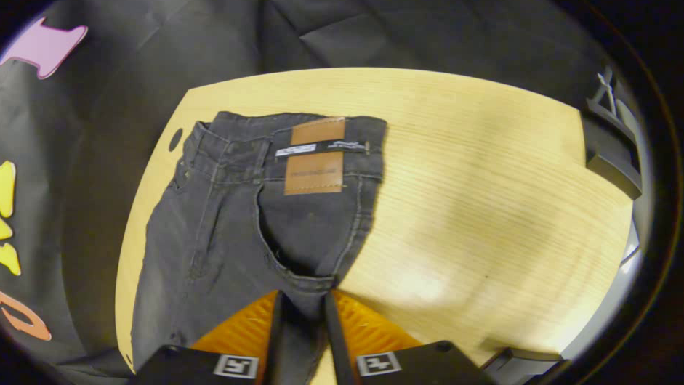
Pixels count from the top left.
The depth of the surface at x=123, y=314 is 35.5 centimetres.
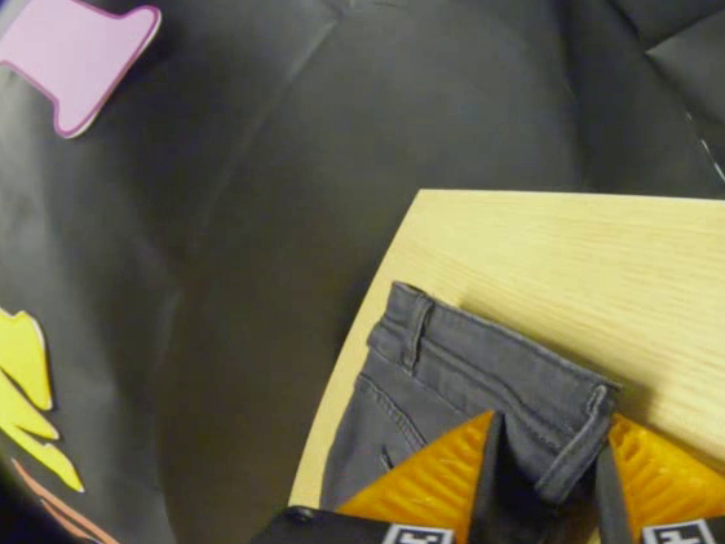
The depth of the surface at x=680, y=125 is 45.1 centimetres.
